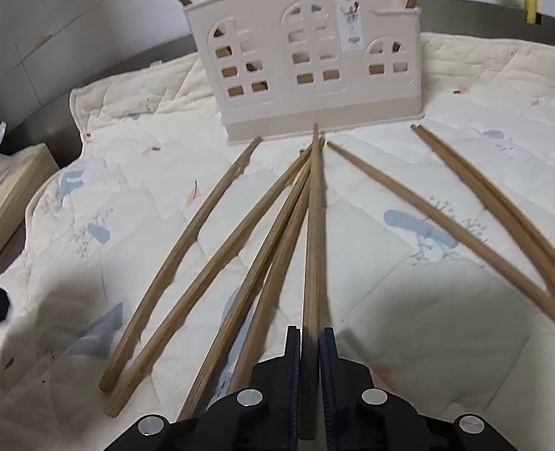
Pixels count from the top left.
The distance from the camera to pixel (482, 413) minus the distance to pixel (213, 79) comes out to -0.169 meters.
